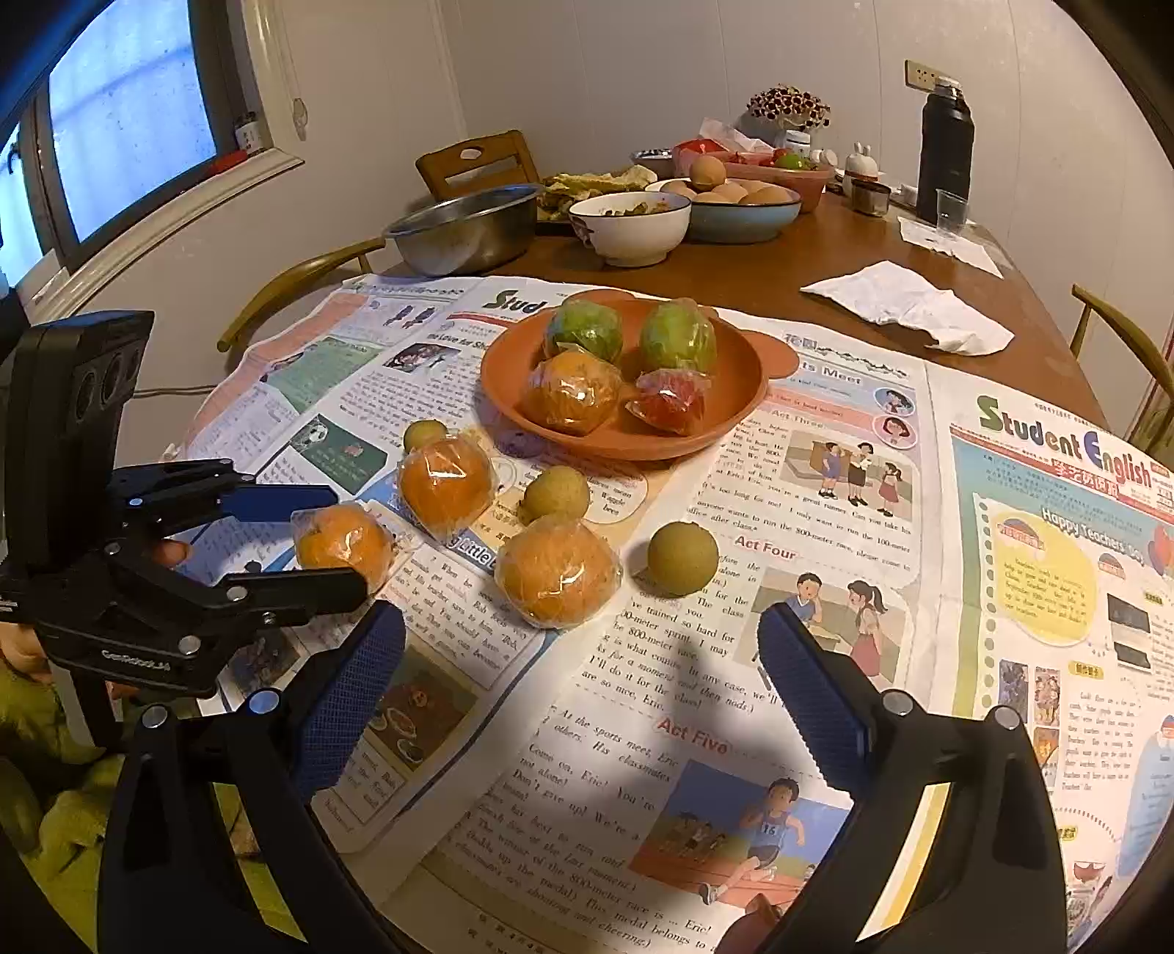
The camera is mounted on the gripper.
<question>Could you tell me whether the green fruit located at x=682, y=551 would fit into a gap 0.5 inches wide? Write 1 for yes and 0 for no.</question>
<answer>0</answer>
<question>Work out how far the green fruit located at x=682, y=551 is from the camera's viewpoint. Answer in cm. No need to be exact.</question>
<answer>about 15 centimeters</answer>
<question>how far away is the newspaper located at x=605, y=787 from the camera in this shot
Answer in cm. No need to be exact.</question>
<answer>about 11 centimeters</answer>
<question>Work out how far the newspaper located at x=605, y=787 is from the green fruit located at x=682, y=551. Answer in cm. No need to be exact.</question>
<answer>about 8 centimeters</answer>
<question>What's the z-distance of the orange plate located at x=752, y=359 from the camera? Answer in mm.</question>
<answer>about 214 millimeters</answer>
